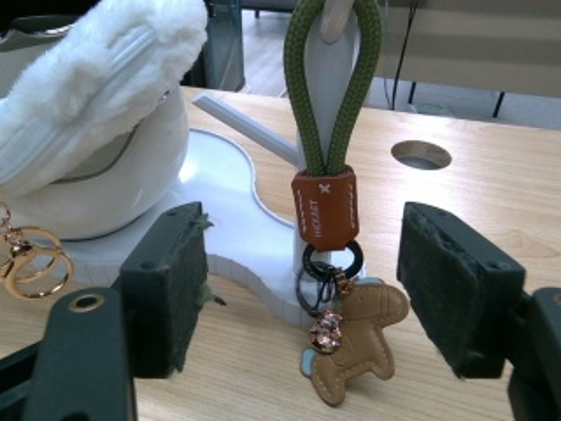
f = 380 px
**What's the camera's distance to the white fluffy zip pouch at (67, 97)?
Options: 4.8 inches | 7.3 inches**
4.8 inches

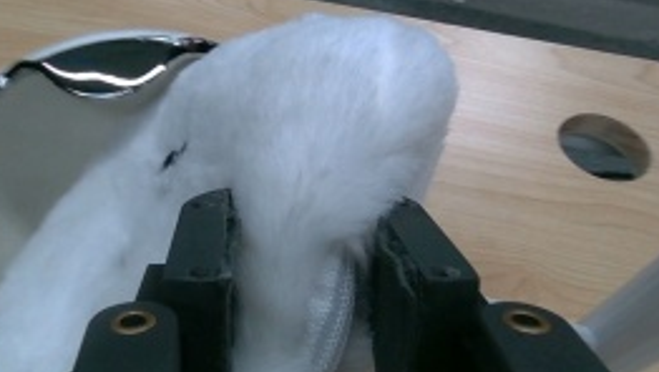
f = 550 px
**What's the camera's distance to the white fluffy cloth at (313, 142)?
Options: 3.9 inches | 2.1 inches**
3.9 inches

